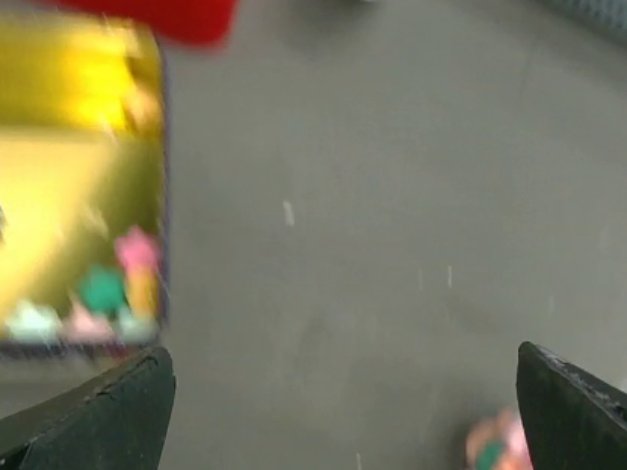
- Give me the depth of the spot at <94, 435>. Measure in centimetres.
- 10.3 cm
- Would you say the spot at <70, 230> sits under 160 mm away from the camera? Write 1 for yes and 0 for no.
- 0
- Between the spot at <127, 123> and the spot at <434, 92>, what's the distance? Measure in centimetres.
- 21.4 cm
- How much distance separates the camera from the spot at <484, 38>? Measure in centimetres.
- 47.2 cm
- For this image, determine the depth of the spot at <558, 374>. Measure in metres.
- 0.117 m
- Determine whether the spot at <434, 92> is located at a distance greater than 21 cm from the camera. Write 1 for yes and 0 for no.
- 1
